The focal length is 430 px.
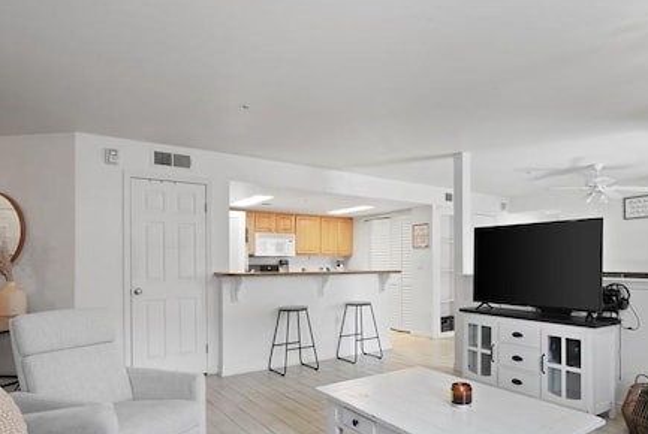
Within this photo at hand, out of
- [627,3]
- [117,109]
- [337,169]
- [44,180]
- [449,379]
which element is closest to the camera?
[627,3]

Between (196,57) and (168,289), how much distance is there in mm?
2653

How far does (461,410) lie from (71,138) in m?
4.10

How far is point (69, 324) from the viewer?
2.62 meters

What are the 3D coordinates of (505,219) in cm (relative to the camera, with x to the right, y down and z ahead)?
(343, 4, 783)

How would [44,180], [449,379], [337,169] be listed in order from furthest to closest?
[337,169], [44,180], [449,379]

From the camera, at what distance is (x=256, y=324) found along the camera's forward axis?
492 centimetres

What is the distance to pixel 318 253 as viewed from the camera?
8213 millimetres

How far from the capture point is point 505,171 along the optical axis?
5597mm

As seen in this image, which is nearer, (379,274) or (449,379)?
(449,379)

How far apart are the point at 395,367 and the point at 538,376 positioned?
181cm

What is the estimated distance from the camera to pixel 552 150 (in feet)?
14.7

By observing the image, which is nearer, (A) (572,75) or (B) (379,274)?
(A) (572,75)

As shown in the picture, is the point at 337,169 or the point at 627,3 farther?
the point at 337,169

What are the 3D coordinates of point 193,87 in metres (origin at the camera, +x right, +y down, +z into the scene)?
(-0.86, -0.87, 3.20)

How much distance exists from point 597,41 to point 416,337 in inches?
204

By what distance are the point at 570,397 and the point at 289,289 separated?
318 cm

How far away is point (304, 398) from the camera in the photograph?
12.2ft

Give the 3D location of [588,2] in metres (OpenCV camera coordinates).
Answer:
(1.22, -0.98, 1.94)

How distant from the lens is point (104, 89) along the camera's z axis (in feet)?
10.8

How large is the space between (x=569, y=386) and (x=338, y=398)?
2.01m

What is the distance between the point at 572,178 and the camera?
607cm

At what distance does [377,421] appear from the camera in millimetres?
1953
